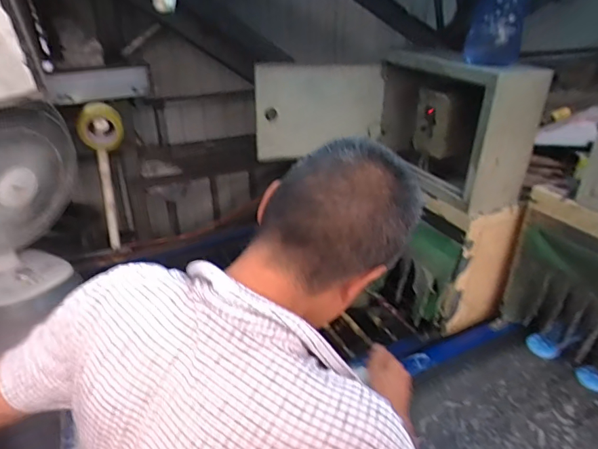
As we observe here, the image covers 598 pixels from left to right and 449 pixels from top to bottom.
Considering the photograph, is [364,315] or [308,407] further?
[364,315]

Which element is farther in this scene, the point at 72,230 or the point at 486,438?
the point at 72,230

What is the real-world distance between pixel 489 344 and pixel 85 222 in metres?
1.655

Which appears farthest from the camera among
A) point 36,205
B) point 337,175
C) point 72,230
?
point 72,230

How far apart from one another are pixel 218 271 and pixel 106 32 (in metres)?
1.328

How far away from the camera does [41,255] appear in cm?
145.9

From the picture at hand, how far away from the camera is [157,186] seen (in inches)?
66.91

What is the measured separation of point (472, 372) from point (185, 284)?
804 mm

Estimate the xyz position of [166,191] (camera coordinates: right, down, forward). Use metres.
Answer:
(-0.513, -0.127, 1.732)

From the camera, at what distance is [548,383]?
3.467 feet

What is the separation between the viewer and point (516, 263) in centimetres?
128.4

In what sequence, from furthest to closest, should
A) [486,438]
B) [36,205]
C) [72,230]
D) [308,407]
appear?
[72,230] → [36,205] → [486,438] → [308,407]

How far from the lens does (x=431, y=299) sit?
1267mm

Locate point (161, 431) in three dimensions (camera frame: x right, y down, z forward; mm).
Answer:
(-143, 214, 464)

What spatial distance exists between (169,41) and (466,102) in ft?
4.480

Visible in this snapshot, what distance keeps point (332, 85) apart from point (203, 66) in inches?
38.65

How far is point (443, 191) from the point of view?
1206 mm

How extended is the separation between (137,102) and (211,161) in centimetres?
51.1

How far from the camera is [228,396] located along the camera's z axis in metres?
0.440

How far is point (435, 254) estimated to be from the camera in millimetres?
1230

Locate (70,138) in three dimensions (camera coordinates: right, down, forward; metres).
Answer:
(-0.679, -0.257, 1.331)

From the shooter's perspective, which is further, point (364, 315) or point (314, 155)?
point (364, 315)

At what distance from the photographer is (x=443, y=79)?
3.922 feet
